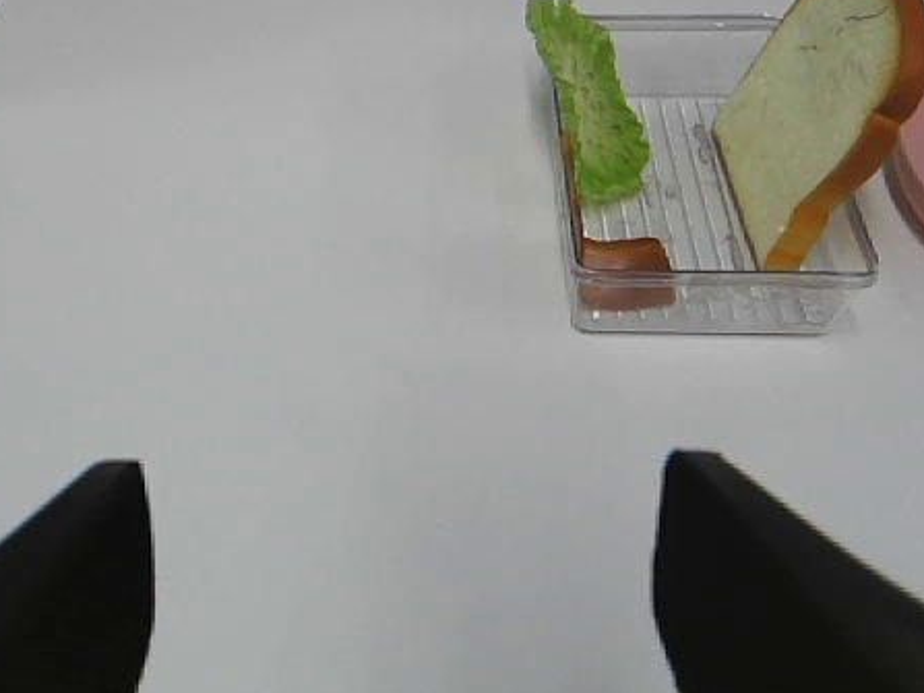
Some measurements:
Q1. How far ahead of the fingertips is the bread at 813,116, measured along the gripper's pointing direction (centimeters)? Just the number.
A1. 36.4

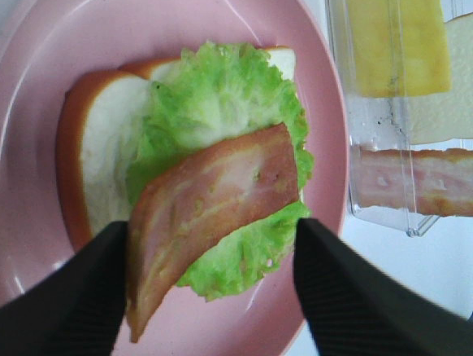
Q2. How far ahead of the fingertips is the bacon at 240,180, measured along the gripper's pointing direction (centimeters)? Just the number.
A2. 6.5

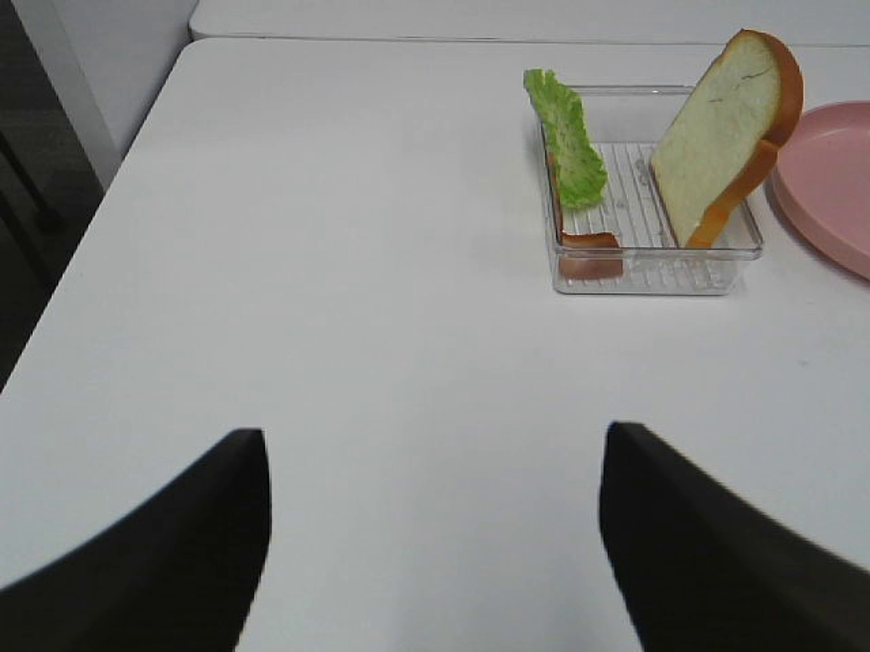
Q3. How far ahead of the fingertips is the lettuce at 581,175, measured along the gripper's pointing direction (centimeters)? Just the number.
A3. 41.5

